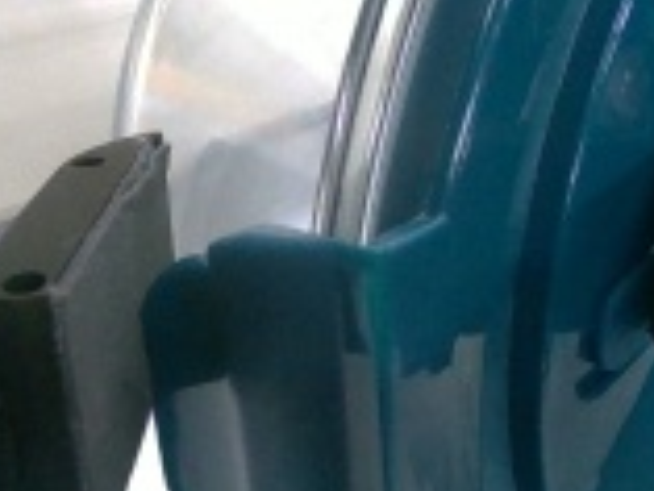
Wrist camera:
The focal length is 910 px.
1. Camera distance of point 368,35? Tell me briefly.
Maybe 8.8 centimetres.
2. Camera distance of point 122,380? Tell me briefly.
Maybe 9.0 centimetres.
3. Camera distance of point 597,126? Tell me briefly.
Maybe 9.6 centimetres.
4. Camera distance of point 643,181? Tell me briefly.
Maybe 10.7 centimetres.
